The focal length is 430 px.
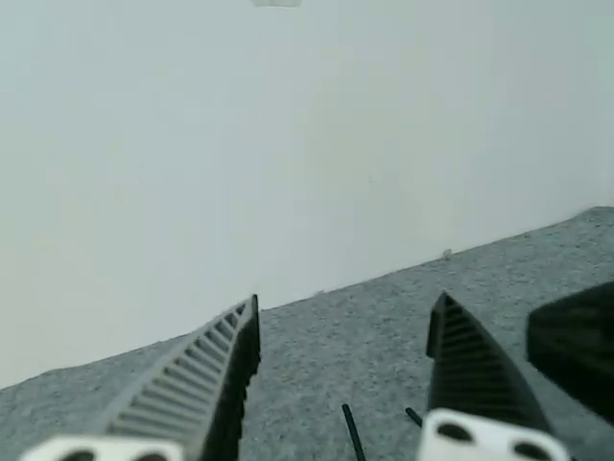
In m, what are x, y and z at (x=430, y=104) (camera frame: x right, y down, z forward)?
(0.156, -0.160, 0.542)

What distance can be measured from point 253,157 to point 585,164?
53.9 cm

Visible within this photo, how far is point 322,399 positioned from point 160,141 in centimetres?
28.9

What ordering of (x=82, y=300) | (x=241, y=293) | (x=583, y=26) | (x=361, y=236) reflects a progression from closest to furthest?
(x=82, y=300)
(x=241, y=293)
(x=361, y=236)
(x=583, y=26)

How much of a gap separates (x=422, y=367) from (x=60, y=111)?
15.82 inches

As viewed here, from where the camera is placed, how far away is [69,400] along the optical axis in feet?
1.325

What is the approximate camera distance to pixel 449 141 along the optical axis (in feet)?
1.864

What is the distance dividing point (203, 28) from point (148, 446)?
0.428 m

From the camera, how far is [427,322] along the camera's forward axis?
1.521 ft

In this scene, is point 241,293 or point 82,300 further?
point 241,293

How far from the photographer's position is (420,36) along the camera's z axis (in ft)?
1.681

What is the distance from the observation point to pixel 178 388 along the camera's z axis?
0.085 metres

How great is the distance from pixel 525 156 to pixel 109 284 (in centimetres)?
57.3

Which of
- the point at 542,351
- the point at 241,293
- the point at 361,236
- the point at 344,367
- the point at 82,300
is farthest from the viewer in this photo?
the point at 361,236

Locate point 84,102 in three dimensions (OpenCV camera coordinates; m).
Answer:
(-0.203, -0.119, 0.399)

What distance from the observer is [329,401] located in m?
0.365

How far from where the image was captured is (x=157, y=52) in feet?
1.351

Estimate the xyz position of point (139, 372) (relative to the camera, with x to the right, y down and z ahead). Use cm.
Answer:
(-16.7, 14.1, 43.7)

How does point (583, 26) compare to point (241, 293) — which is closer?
point (241, 293)

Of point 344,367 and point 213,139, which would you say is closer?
point 344,367

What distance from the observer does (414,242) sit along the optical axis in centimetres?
59.0

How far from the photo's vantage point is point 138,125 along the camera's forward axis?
0.422 m

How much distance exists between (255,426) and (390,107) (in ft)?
1.246
